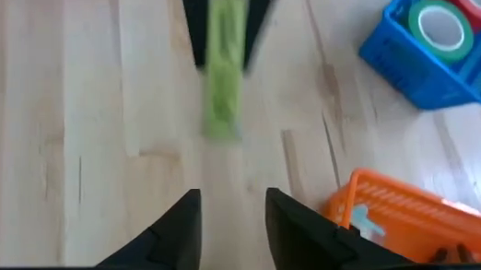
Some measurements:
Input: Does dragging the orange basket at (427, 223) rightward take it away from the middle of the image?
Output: yes
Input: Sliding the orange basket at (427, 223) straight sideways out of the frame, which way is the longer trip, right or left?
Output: left
